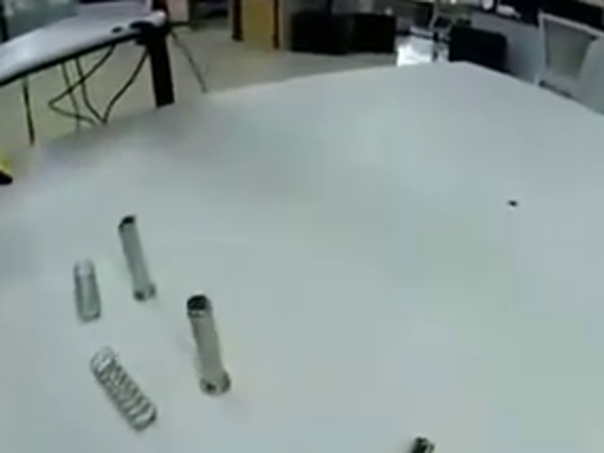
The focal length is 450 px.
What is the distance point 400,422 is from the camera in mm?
206

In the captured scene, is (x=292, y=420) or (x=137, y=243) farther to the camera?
(x=137, y=243)

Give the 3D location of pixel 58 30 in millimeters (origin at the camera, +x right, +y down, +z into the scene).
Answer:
(-352, -315, 568)

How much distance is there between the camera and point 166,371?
0.232 meters

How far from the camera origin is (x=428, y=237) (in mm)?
348

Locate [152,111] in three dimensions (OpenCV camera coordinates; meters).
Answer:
(-0.222, -0.182, 0.648)

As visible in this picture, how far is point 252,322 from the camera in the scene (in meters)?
0.266

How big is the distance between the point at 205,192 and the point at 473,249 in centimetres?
23.8

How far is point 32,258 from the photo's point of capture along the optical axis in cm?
32.7

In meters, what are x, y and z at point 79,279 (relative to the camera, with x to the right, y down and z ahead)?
(-0.154, 0.032, 0.286)

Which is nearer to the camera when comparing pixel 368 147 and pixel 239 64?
pixel 368 147

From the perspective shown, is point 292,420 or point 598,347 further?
point 598,347

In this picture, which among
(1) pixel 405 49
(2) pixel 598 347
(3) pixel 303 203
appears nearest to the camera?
(2) pixel 598 347

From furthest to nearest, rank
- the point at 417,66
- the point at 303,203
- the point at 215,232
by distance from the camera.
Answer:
the point at 417,66, the point at 303,203, the point at 215,232

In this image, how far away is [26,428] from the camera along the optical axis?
0.192 metres

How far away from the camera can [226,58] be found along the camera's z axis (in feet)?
14.690

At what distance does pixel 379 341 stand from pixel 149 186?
28.1 cm

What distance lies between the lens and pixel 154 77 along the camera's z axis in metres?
0.726

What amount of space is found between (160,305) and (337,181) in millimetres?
213

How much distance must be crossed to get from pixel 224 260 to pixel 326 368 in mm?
121

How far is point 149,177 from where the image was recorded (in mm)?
443

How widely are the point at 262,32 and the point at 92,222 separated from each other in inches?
196.12

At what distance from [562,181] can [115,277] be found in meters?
0.472
